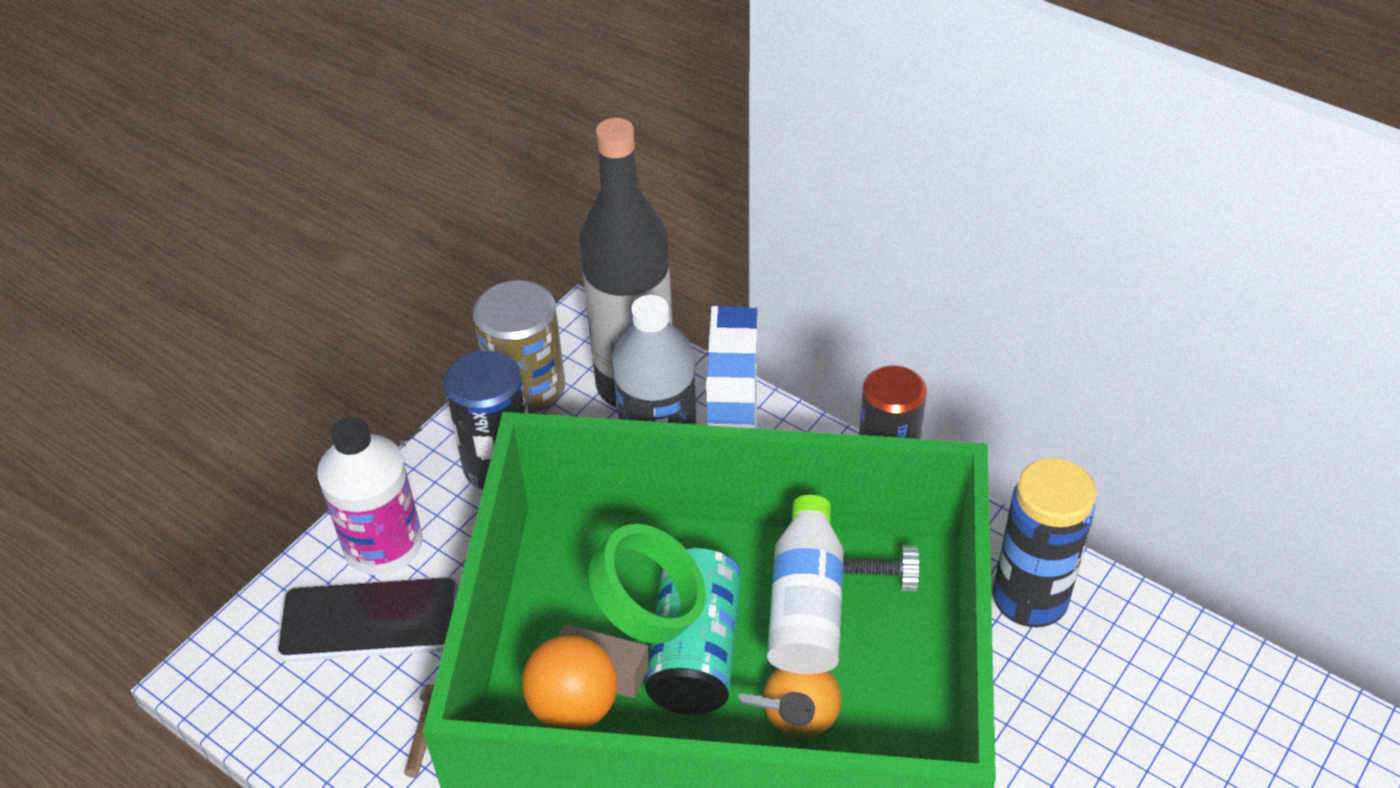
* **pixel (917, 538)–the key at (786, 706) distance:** 24 centimeters
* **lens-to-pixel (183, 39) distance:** 326 centimeters
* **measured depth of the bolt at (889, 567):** 128 centimeters
